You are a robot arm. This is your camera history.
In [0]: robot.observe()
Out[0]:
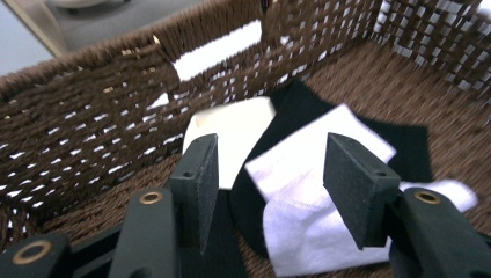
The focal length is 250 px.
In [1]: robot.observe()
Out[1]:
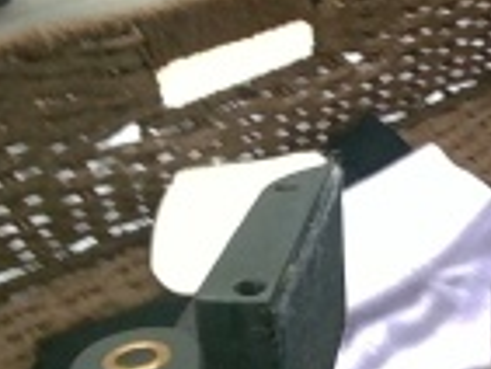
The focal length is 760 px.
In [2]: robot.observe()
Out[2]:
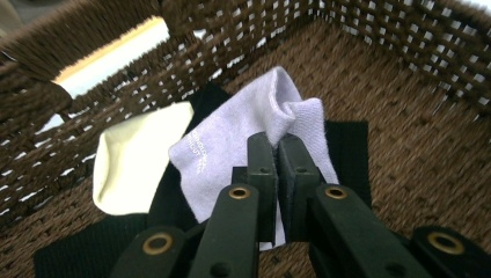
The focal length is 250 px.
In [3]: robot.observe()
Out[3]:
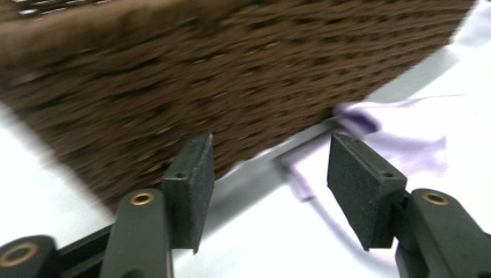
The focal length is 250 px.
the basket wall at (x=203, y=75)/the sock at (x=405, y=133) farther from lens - the sock
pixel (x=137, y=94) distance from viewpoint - 0.09 metres
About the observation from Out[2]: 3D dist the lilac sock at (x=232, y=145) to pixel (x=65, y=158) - 0.13 metres
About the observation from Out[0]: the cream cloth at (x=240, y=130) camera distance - 0.22 metres
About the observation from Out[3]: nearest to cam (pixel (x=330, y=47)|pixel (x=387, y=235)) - pixel (x=387, y=235)
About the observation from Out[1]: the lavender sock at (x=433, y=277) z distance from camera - 0.29 metres
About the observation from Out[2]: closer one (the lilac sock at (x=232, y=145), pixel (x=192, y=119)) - the lilac sock at (x=232, y=145)
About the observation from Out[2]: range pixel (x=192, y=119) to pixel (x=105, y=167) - 0.07 metres
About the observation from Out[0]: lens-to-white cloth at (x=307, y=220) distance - 0.14 metres
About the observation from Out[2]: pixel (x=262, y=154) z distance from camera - 0.09 metres
